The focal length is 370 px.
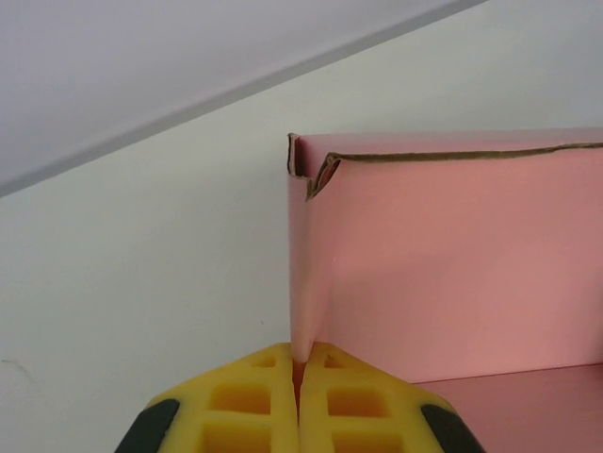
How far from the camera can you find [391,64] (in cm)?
42.1

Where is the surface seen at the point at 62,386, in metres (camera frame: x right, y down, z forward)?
(-0.196, 0.133, 0.304)

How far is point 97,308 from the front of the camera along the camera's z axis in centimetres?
33.4

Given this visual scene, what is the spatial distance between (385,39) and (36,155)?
0.447 meters

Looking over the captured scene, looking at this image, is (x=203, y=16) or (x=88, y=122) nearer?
(x=203, y=16)

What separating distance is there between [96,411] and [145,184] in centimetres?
21.9

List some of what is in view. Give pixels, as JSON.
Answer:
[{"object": "paper box", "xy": [453, 264]}]

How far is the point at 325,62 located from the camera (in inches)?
17.86

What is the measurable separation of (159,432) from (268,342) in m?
0.247

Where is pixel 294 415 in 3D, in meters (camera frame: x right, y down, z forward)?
(-0.001, 0.031, 0.061)

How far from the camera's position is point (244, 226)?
0.350 m

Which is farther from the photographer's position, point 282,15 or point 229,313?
point 282,15

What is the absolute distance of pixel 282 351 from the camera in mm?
85

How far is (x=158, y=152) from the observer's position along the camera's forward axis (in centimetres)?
41.6

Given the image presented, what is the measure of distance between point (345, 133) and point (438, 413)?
348 millimetres

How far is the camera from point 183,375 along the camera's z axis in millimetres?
293

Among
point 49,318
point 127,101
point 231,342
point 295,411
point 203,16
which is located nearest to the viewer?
point 295,411

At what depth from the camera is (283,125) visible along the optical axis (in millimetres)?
405
